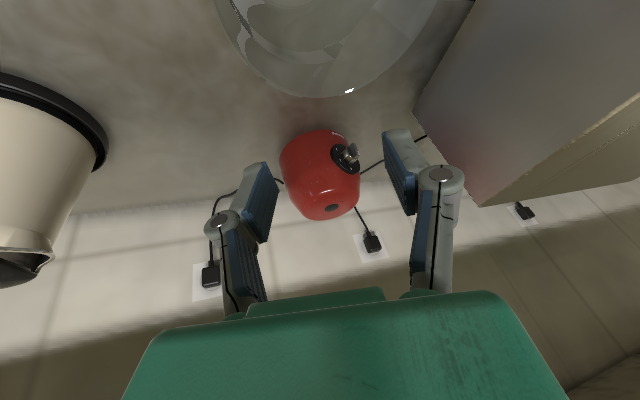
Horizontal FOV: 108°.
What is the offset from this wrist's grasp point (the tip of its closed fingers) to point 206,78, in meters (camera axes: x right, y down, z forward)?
(-0.173, -0.167, 0.223)

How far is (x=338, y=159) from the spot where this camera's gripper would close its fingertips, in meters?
0.32

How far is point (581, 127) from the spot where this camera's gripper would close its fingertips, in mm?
310

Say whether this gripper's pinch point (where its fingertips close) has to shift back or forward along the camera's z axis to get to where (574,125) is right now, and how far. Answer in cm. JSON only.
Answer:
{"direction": "forward", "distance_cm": 12.9}

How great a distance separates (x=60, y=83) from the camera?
307 millimetres

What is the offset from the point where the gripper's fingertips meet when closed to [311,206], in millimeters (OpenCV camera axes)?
(-20, 27, 325)

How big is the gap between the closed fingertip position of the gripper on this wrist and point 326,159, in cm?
32.0

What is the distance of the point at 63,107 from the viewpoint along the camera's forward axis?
1.021 feet

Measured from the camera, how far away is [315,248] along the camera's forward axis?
1.894ft

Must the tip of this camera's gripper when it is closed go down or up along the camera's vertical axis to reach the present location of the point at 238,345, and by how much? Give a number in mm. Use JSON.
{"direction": "down", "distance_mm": 42}

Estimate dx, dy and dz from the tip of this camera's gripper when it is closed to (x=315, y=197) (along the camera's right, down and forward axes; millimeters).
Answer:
(-12, 10, 307)

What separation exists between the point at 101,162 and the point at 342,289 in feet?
1.70

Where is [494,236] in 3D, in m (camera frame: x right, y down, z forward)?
(0.526, 0.110, 0.704)

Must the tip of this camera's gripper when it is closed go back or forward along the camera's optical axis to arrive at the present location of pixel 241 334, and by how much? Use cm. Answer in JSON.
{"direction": "back", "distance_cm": 8.1}

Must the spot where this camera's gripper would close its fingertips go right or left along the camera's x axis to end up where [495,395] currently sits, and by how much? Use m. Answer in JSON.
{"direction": "right", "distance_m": 0.019}

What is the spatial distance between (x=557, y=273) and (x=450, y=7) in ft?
2.52

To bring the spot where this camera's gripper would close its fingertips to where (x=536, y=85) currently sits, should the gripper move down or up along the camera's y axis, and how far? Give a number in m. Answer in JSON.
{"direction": "up", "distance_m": 0.124}

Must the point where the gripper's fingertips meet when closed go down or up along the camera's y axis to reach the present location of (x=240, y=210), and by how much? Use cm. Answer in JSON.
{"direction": "down", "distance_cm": 1.9}

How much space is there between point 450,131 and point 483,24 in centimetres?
15.0

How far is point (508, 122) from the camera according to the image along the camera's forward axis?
0.32 meters
